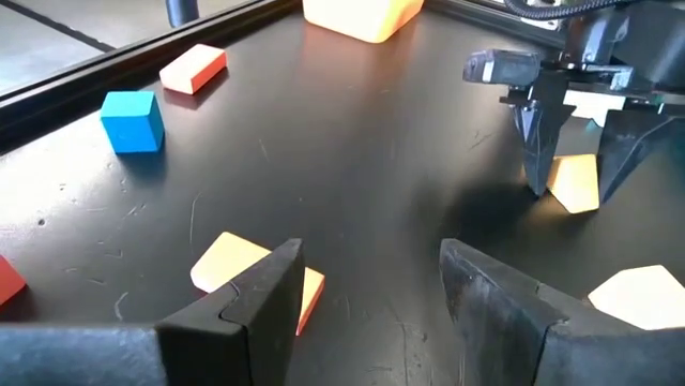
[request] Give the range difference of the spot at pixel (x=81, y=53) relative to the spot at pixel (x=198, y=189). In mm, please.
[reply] The gap is 1660 mm.
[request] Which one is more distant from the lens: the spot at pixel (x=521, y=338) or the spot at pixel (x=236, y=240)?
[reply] The spot at pixel (x=236, y=240).
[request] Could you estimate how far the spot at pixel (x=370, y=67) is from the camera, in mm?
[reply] That's 372 mm.
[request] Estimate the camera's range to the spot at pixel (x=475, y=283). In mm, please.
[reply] Approximately 84 mm.
